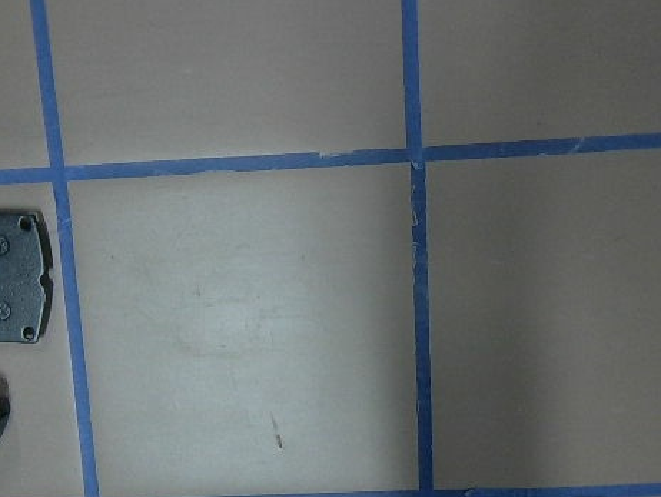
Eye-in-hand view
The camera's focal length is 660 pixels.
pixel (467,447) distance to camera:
46.0 centimetres.
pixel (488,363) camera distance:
45.4 centimetres.
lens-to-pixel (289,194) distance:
44.3 centimetres.
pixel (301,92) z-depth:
43.5 centimetres.
